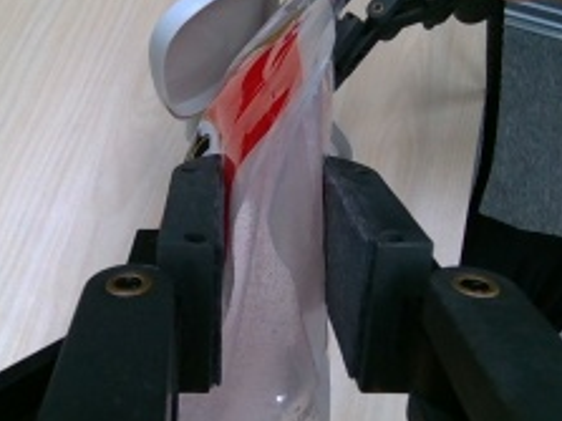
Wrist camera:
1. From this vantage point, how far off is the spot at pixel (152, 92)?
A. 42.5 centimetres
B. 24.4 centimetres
A. 42.5 centimetres
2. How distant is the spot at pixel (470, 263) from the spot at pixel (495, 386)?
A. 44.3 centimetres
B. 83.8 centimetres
A. 44.3 centimetres
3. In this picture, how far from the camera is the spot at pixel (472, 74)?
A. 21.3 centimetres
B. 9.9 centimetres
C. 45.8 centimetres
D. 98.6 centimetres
C. 45.8 centimetres
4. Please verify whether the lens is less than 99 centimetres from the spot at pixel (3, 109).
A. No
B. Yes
B. Yes
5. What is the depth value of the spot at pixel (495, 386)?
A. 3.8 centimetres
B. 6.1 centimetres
B. 6.1 centimetres
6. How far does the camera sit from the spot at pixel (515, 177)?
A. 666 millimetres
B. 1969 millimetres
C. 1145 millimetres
C. 1145 millimetres
